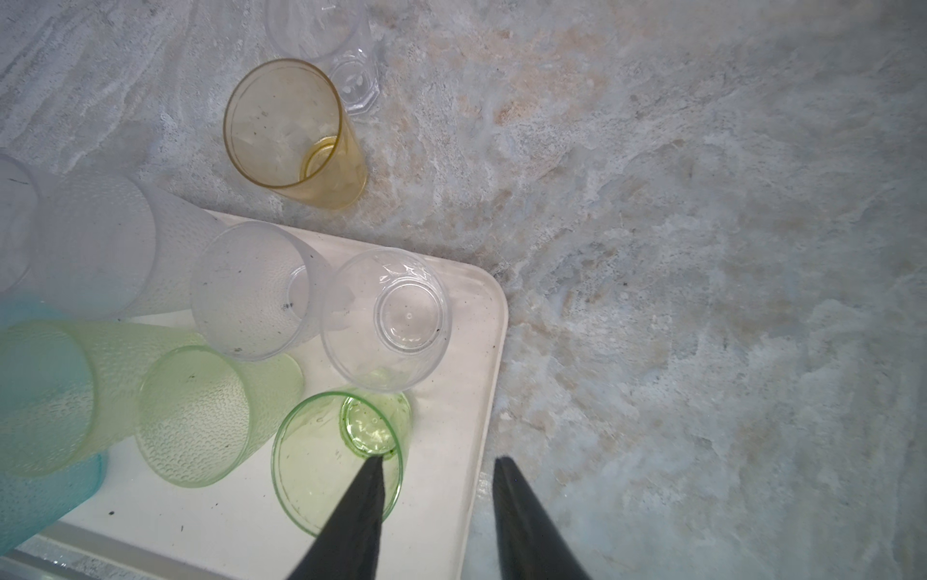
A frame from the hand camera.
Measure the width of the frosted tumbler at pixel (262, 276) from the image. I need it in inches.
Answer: 2.9 in.
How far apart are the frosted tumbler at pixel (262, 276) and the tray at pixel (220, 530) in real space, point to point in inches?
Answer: 8.6 in.
